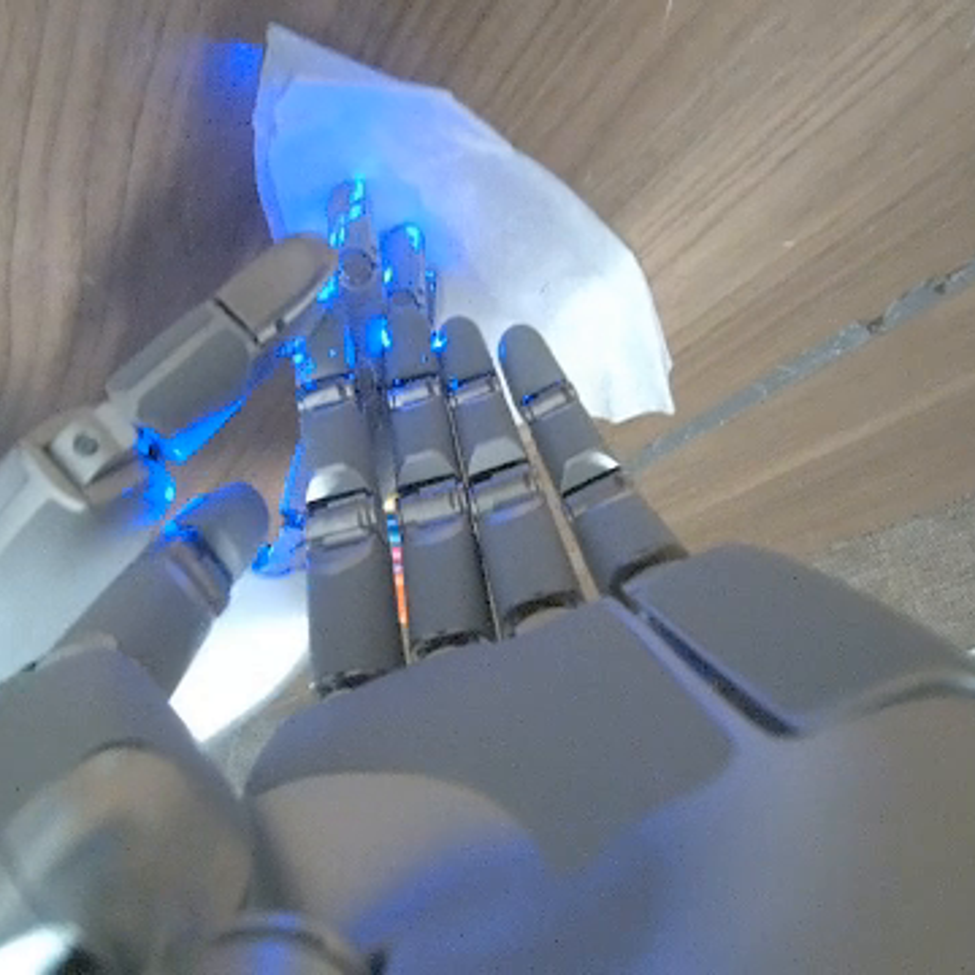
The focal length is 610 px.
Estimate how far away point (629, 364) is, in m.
0.235
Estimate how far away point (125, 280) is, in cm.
20.8
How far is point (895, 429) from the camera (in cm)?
33.5
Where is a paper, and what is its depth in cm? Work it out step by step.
Location: (529, 258)
Edge pixels: (254, 104), (662, 334)
Span in pixels = √((662 - 254)² + (334 - 104)²) = 468 px
Physical span ≈ 15.5 cm
Distance from the camera = focal length · physical span / span in pixels = 610 · 15.5 / 468 = 20.2 cm
